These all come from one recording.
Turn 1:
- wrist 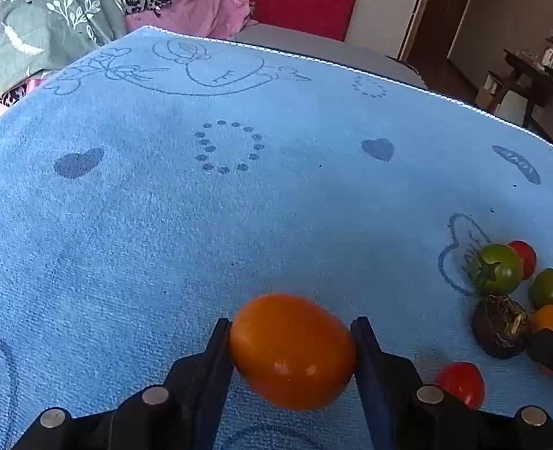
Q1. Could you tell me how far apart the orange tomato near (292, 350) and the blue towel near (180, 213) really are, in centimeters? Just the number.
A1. 12.1

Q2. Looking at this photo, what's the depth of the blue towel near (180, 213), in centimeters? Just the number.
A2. 19.4

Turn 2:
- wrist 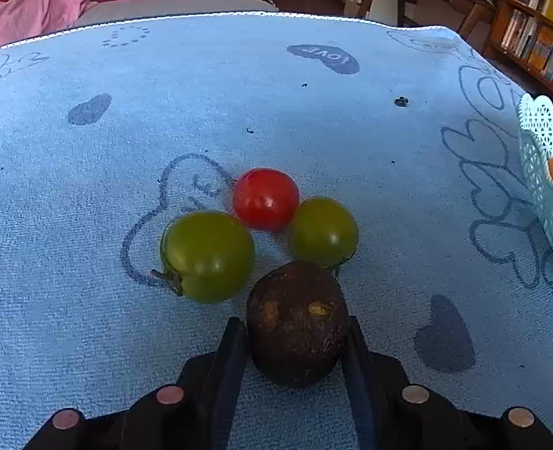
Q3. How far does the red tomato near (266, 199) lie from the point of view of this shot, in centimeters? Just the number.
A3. 14.9

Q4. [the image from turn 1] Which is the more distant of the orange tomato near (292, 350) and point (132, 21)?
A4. point (132, 21)

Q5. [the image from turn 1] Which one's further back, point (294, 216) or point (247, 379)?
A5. point (294, 216)

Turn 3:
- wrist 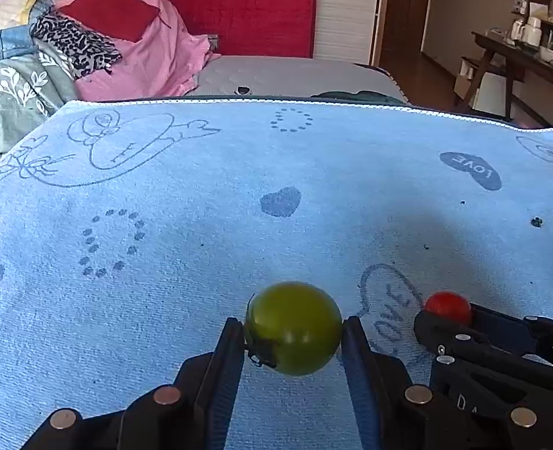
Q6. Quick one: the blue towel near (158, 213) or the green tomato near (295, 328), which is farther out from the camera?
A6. blue towel

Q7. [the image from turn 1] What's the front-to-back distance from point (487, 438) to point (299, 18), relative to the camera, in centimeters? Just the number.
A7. 252.9

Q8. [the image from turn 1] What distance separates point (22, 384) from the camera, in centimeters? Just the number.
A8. 10.7

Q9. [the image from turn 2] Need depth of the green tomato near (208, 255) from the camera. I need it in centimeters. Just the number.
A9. 12.1

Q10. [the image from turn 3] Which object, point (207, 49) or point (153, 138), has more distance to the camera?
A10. point (207, 49)

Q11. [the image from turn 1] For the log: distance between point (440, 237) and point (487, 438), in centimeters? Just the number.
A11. 18.6

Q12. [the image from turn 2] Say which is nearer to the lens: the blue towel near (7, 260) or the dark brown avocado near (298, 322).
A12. dark brown avocado

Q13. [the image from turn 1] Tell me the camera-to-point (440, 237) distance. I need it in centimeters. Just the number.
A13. 22.8

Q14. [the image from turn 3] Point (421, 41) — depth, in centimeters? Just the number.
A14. 455.2

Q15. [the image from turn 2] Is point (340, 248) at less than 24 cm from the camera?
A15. Yes

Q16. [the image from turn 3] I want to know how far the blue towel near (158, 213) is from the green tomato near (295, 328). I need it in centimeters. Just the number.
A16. 17.5

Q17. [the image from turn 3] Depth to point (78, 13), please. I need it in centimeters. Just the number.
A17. 119.1

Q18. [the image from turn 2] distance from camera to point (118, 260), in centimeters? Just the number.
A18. 14.2

